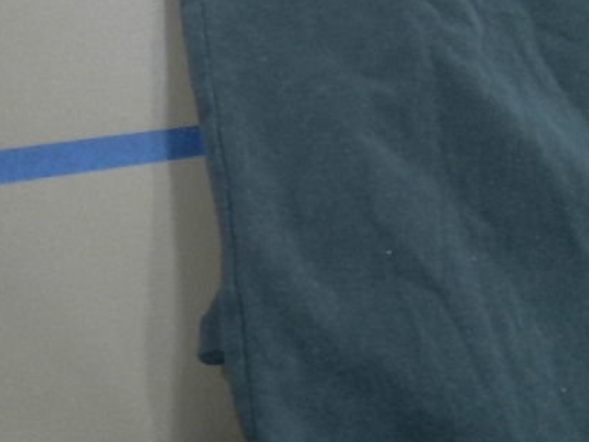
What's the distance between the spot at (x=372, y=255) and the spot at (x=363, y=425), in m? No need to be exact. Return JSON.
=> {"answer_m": 0.04}
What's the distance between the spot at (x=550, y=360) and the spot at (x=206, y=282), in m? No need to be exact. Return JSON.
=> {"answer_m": 0.10}
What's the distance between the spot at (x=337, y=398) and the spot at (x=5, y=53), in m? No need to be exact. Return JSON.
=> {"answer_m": 0.13}
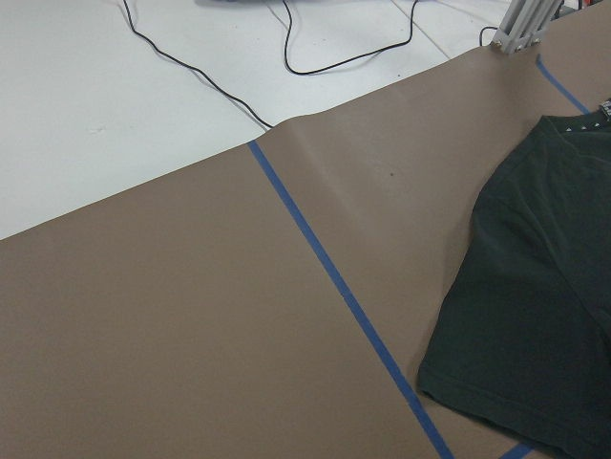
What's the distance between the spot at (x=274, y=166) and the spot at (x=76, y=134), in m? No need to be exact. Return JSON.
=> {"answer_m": 0.33}
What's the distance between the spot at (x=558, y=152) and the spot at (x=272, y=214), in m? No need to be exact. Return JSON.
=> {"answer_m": 0.34}
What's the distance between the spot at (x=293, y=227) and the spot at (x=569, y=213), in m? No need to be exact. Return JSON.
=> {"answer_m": 0.30}
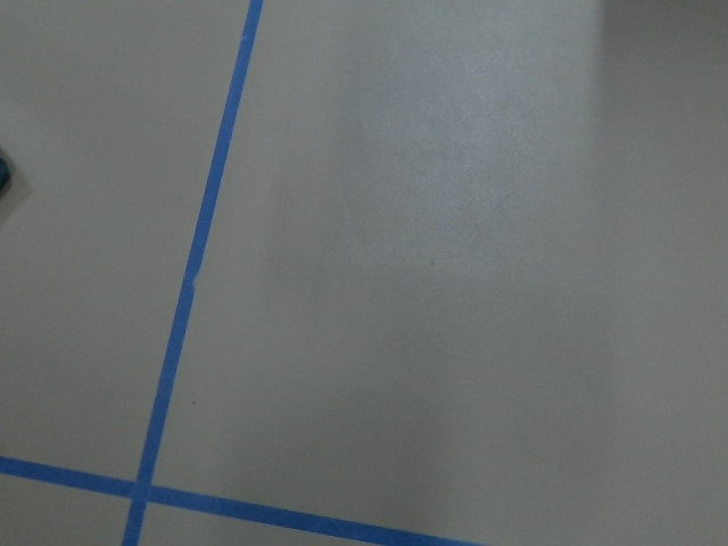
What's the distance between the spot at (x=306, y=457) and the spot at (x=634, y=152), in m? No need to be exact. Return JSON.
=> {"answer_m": 0.29}
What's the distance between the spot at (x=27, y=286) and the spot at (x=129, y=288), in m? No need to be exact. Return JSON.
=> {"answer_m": 0.07}
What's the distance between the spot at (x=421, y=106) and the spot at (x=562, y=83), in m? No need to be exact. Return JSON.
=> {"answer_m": 0.10}
